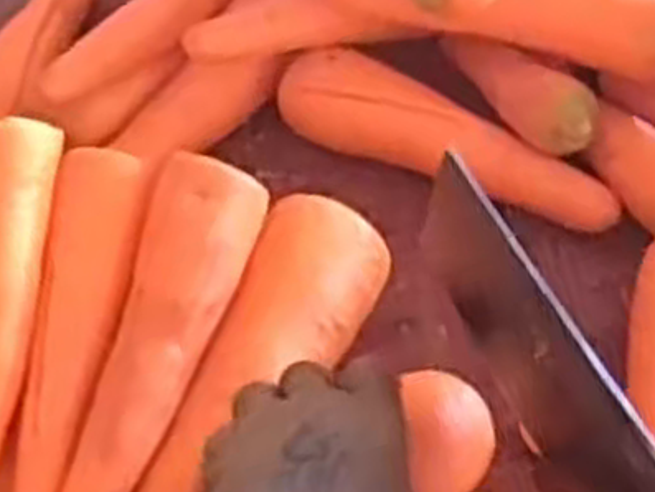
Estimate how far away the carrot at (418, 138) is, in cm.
69.6
